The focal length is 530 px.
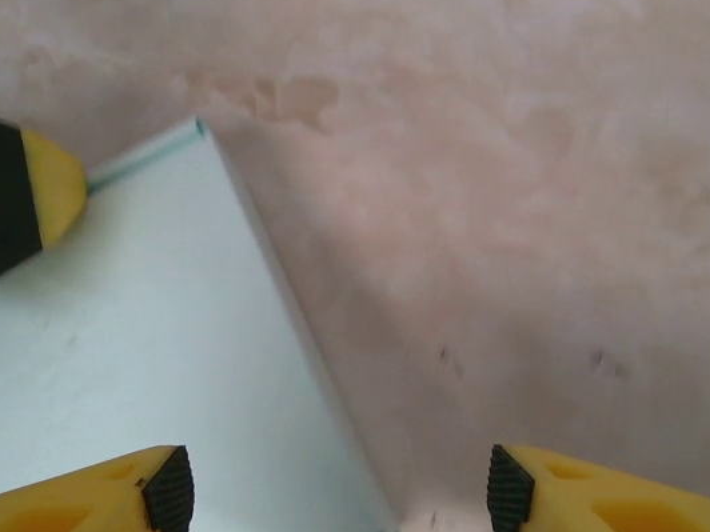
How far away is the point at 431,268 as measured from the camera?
0.199 metres

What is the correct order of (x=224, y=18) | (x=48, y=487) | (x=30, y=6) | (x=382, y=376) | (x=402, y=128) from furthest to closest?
1. (x=30, y=6)
2. (x=224, y=18)
3. (x=402, y=128)
4. (x=382, y=376)
5. (x=48, y=487)

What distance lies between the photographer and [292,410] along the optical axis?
16.5 centimetres

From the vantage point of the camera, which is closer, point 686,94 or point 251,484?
point 251,484

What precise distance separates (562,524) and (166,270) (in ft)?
0.478

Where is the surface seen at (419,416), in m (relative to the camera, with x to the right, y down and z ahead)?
(0.023, 0.053, 0.183)

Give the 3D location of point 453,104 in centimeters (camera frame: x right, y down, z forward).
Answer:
(4.0, -6.7, 21.9)

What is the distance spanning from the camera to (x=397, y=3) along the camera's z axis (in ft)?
0.782

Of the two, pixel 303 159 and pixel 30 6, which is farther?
pixel 30 6

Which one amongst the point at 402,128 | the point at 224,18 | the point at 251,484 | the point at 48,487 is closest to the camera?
the point at 48,487

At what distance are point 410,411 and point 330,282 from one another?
5.7 cm

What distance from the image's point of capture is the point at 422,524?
0.173 metres

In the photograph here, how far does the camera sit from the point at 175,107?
0.788 feet

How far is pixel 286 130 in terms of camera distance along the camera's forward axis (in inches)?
8.95

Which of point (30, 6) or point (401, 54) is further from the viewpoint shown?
point (30, 6)

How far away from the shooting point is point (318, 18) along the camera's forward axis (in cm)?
24.3

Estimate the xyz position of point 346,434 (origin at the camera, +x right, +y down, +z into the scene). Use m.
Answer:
(-0.003, 0.055, 0.172)

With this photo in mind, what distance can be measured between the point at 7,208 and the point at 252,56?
0.449ft

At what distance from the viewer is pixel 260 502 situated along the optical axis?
16.1 centimetres

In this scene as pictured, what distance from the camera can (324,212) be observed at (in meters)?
0.213

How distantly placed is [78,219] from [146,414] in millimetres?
74

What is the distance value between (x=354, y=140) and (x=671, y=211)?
0.123 m

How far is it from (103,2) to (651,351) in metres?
0.298
